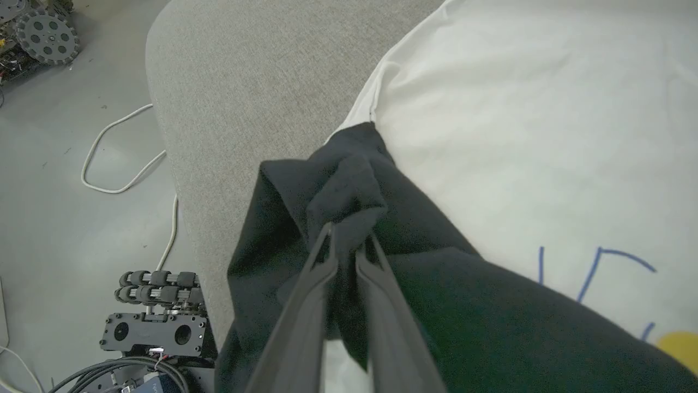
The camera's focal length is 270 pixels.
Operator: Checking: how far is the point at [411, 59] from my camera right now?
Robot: Around 6.3 in.
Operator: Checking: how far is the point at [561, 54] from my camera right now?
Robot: Around 5.5 in.
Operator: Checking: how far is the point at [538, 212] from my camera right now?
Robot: Around 4.6 in.
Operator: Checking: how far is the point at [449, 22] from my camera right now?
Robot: Around 6.5 in.
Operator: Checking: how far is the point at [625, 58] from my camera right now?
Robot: Around 5.2 in.
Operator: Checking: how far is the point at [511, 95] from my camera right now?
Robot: Around 5.3 in.
